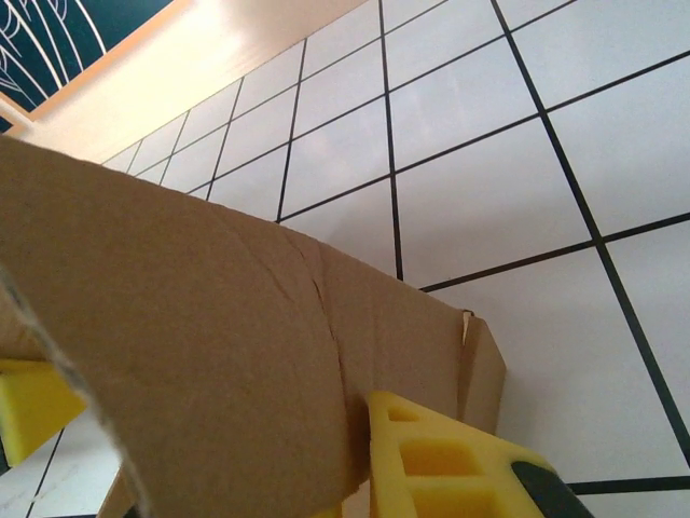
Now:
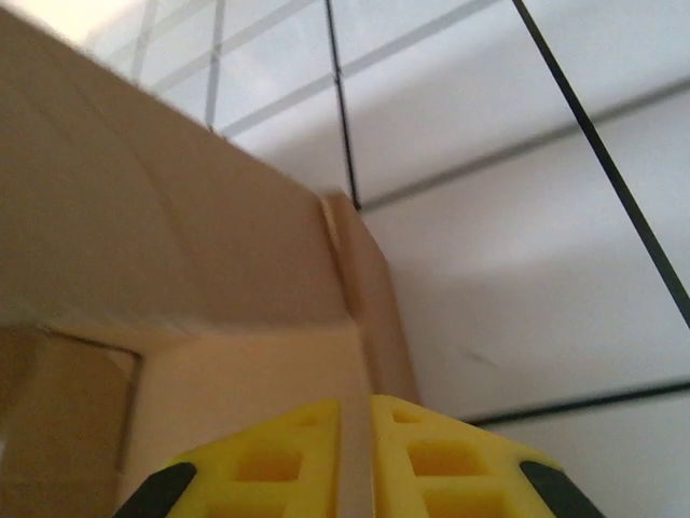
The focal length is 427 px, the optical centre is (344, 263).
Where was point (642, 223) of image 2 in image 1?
[640, 335]
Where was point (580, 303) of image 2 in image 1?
[583, 399]
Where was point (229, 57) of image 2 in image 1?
[301, 146]
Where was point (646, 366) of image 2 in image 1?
[635, 461]
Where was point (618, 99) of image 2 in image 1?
[627, 223]
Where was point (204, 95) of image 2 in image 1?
[278, 177]
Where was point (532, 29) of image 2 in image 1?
[558, 152]
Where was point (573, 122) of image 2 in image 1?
[588, 238]
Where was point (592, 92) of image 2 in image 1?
[606, 213]
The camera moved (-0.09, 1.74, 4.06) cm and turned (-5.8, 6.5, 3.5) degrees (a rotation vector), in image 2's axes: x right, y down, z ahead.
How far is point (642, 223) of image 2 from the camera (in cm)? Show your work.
In image 1: (640, 335)
Lens distortion: small
Without the rotation = (640, 335) rotated by (5.8, -6.5, -3.5) degrees = (573, 272)
Parallax in x = 573 - 642 = -69 px
Pixels from centre = 573 - 344 = 229 px
Depth = (focal length × move right - pixels from centre × move ahead) / parallax = (427 × (-0.09) - 229 × 4.06) / (-69) = (-38.43 - 929.74) / (-69) = -968.17 / (-69) = 14.0 cm
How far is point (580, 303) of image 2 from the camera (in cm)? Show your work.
In image 1: (583, 399)
Lens distortion: small
Without the rotation = (583, 399) rotated by (5.8, -6.5, -3.5) degrees = (524, 335)
Parallax in x = 524 - 580 = -56 px
Pixels from centre = 524 - 344 = 180 px
Depth = (focal length × move right - pixels from centre × move ahead) / parallax = (427 × (-0.09) - 180 × 4.06) / (-56) = (-38.43 - 730.8) / (-56) = -769.23 / (-56) = 13.7 cm
